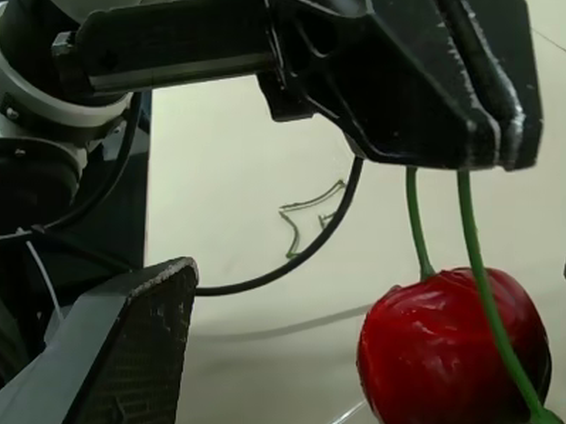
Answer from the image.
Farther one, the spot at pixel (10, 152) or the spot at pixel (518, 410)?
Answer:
The spot at pixel (10, 152)
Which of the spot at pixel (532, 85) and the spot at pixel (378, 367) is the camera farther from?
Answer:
The spot at pixel (378, 367)
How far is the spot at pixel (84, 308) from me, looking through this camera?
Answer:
7.5 centimeters
